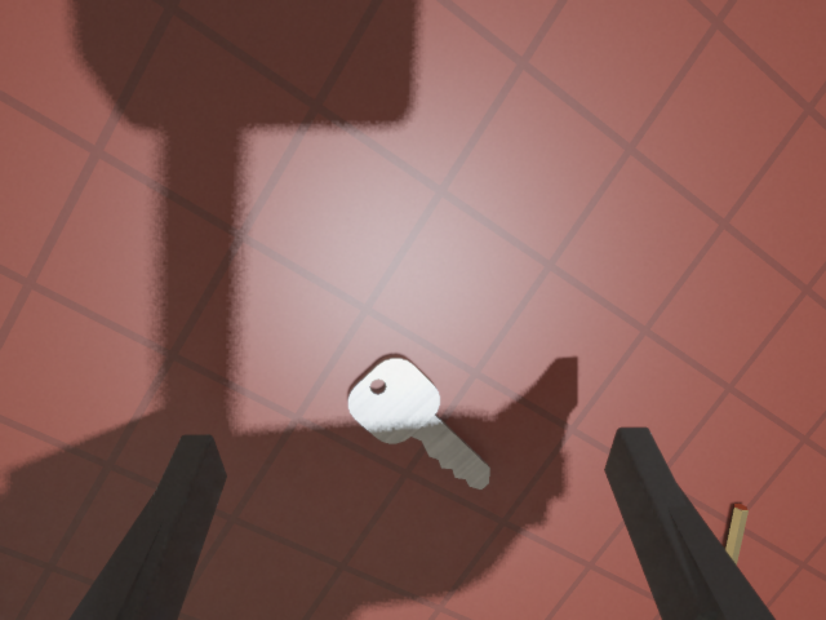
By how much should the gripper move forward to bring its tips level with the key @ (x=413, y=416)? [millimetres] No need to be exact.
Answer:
About 16 mm
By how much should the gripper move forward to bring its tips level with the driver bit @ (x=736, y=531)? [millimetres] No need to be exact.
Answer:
About 12 mm
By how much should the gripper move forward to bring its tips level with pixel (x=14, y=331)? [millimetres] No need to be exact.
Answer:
About 17 mm
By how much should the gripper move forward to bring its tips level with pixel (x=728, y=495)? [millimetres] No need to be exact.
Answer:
About 18 mm
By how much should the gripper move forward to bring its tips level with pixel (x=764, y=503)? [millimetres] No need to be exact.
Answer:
About 18 mm
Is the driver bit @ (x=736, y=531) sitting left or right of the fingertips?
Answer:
Right
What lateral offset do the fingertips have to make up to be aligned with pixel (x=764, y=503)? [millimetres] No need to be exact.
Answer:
Right 99 mm
